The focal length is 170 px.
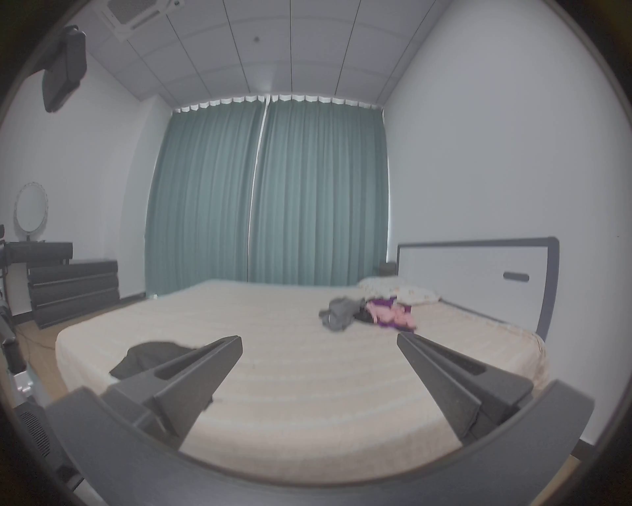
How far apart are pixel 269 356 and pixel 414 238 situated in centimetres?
154.7

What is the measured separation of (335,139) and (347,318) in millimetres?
2147

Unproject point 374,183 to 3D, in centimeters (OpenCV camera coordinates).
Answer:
(75.1, -89.2, 201.5)

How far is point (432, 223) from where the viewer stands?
1.23 metres

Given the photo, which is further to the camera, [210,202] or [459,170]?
[210,202]

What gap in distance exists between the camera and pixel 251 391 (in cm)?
33.8

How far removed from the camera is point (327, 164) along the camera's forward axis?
1958 mm

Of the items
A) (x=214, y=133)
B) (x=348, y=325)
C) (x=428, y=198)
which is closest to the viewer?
(x=348, y=325)

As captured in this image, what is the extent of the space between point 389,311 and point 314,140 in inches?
83.49

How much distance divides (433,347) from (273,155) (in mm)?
2302

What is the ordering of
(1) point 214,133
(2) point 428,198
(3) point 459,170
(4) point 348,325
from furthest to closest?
(1) point 214,133
(2) point 428,198
(3) point 459,170
(4) point 348,325

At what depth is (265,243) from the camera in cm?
193.4

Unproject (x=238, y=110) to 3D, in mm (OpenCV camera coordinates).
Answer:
(-1085, -2019, 1837)

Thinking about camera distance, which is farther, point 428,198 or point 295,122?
point 295,122

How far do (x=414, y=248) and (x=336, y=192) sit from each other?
1092mm

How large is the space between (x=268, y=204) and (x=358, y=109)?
6.226 feet

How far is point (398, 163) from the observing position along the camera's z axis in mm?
1743

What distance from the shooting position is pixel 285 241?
76.86 inches

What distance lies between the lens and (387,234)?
205.4 cm

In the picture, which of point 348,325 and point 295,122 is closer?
point 348,325

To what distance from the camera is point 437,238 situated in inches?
46.05

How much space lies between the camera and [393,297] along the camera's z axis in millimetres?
844

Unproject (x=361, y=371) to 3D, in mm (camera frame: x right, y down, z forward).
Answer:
(139, 354, 445)
